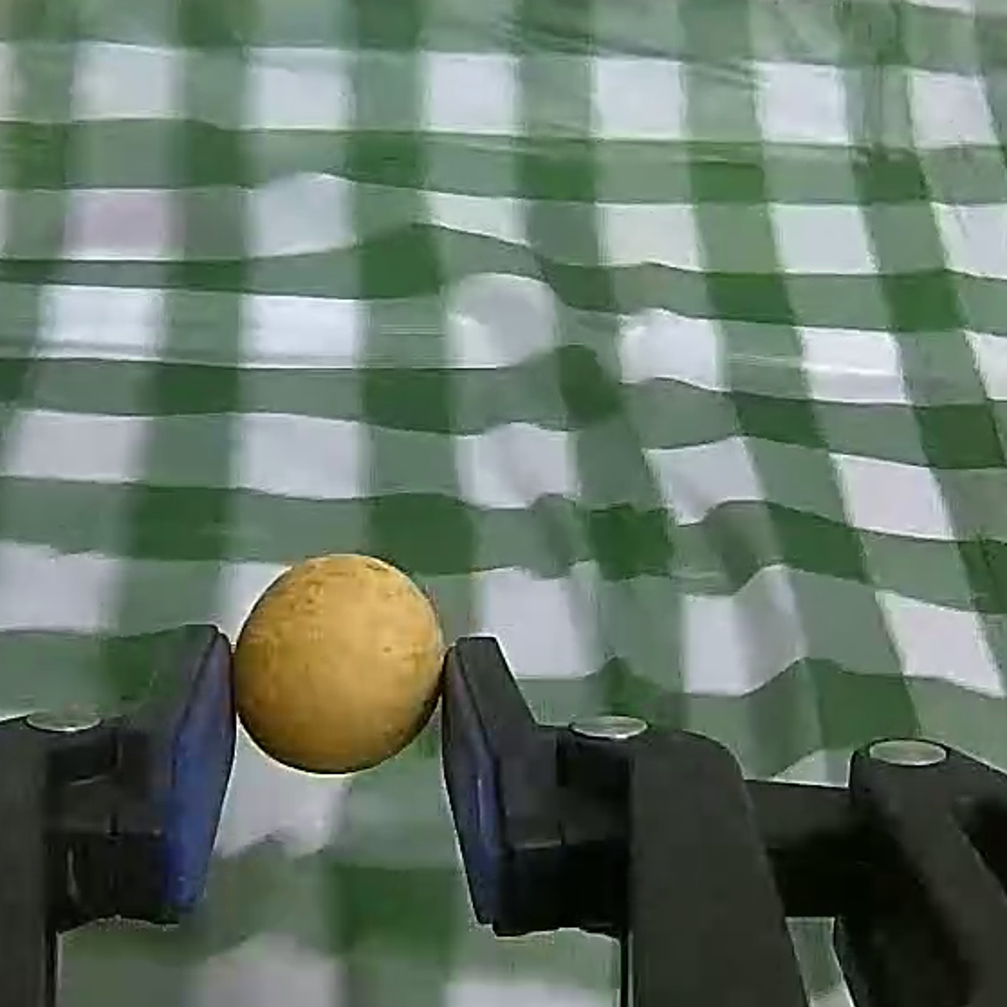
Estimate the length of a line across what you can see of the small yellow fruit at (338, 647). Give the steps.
Actual size: about 2.2 cm
Opposite edges: (314, 772), (357, 556)
Size in the image = sqrt((357 - 314)^2 + (772 - 556)^2) = 220 px
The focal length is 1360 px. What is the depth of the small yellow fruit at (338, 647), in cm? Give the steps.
Distance from the camera = focal length * actual size / size in the image = 1360 * 2.2 / 220 = 13.6 cm
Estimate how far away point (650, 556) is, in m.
0.33
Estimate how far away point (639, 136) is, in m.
0.47
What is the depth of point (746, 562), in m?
0.33
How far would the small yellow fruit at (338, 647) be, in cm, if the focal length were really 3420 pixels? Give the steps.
Distance from the camera = focal length * actual size / size in the image = 3420 * 2.2 / 220 = 34.2 cm
